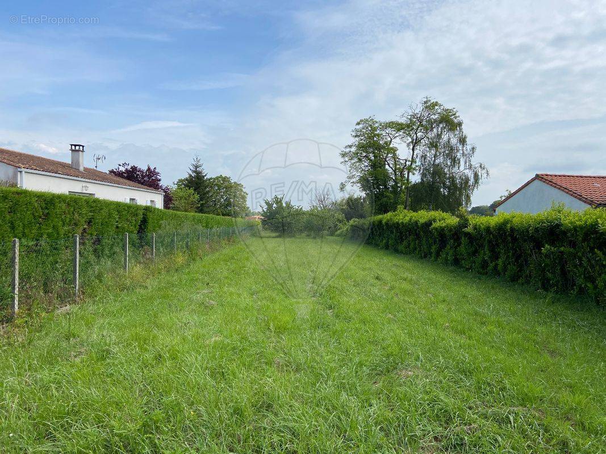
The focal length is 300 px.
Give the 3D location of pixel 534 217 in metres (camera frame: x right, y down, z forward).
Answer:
(6.06, -0.26, 7.77)

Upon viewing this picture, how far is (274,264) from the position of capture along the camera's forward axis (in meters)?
3.69

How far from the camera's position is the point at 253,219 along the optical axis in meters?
3.67

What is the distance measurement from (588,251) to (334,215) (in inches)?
238

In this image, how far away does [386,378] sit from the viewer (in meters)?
3.03

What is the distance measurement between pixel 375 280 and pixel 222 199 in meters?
35.2

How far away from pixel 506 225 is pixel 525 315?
4.15 m

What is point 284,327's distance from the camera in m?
4.37

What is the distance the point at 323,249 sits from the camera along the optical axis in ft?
11.8

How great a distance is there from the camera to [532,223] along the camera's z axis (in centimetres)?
762

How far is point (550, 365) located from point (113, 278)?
7832 mm

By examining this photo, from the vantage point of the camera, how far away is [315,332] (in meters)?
4.21

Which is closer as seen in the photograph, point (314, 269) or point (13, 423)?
point (13, 423)

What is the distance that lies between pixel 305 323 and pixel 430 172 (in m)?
30.5

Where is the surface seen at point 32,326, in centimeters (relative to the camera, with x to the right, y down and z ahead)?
(-381, 140, 419)

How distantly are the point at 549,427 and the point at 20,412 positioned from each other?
14.0 ft

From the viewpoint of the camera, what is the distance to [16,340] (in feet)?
12.1

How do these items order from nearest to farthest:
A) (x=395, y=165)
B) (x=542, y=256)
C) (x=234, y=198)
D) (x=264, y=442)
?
(x=264, y=442), (x=234, y=198), (x=542, y=256), (x=395, y=165)

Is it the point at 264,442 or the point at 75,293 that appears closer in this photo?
the point at 264,442

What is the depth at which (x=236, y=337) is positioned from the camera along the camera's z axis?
3854mm

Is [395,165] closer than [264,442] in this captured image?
No

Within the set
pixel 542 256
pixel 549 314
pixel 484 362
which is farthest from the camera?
pixel 542 256

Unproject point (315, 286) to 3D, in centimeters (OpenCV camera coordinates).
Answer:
(17, 81, 405)
